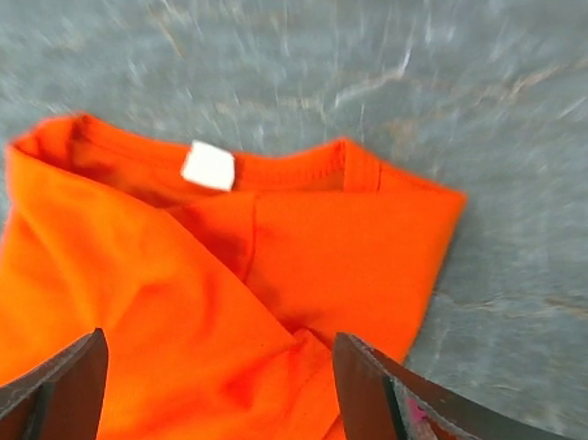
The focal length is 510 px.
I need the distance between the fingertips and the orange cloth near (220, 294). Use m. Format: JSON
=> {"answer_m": 0.068}
